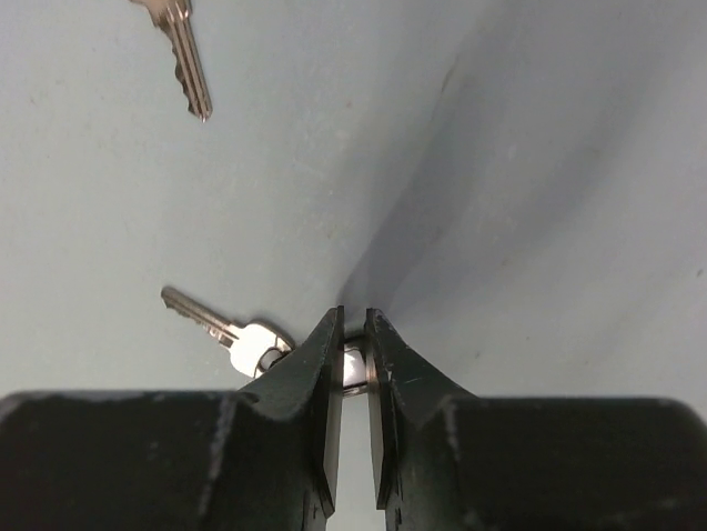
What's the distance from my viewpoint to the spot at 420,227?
0.139 m.
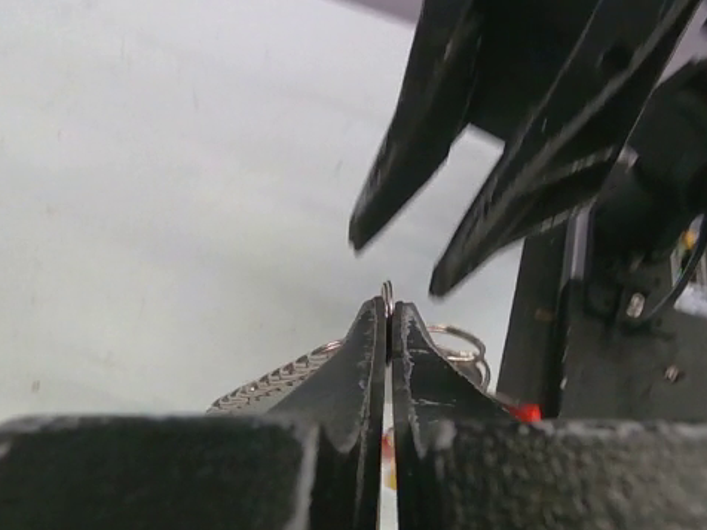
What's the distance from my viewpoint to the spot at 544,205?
0.187 m.
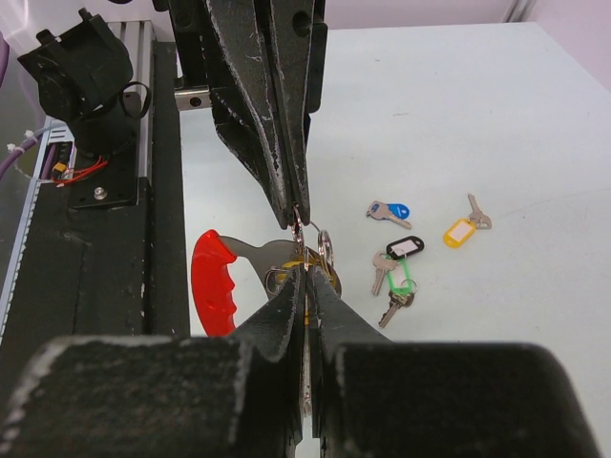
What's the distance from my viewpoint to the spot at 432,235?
0.419 m.
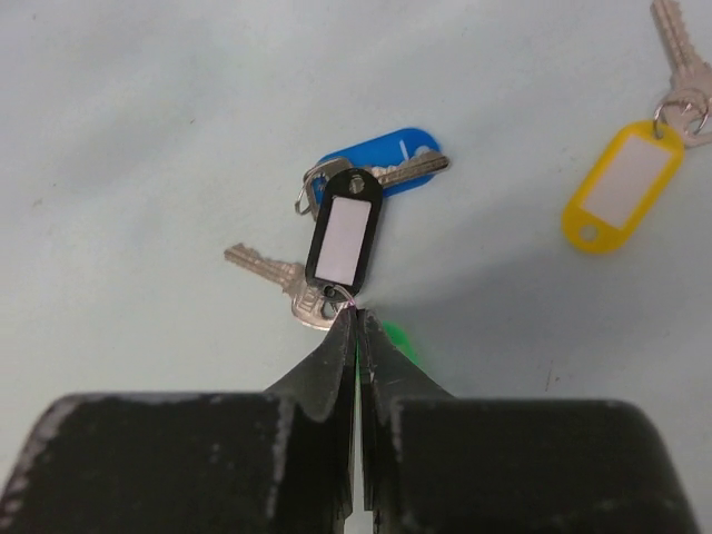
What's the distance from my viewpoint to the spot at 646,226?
0.144 m.
